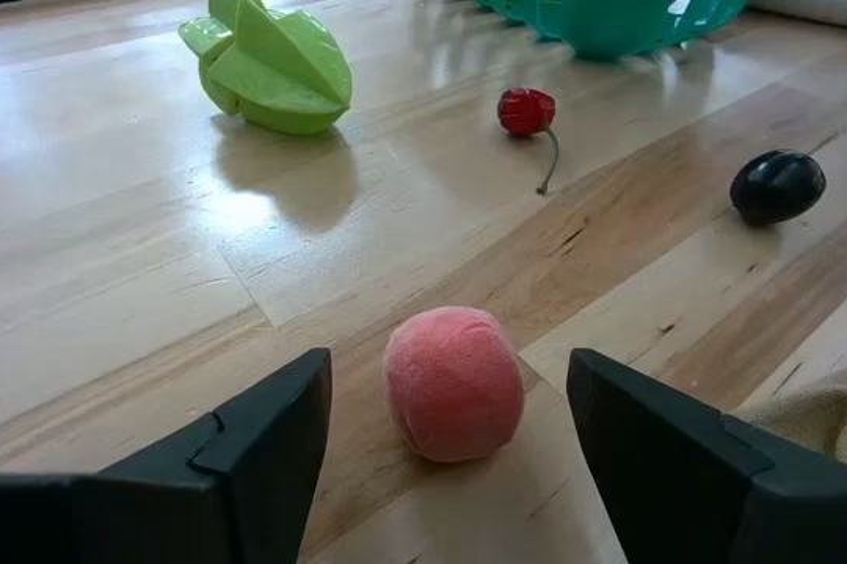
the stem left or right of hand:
right
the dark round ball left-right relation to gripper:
right
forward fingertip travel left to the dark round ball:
0.068 m
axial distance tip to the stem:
0.109 m
